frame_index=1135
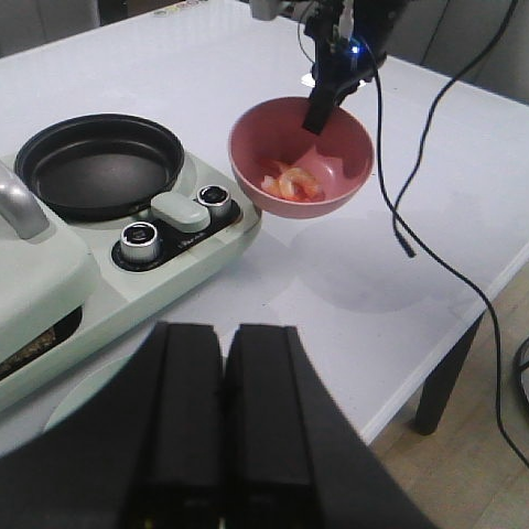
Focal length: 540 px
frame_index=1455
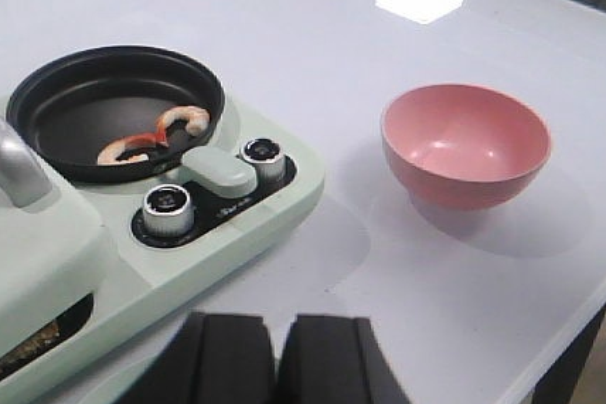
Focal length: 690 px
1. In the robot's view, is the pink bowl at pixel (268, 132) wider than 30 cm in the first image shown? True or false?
false
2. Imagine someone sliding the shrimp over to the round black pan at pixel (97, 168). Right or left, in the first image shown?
left
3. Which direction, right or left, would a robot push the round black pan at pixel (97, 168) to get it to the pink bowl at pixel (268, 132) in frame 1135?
right
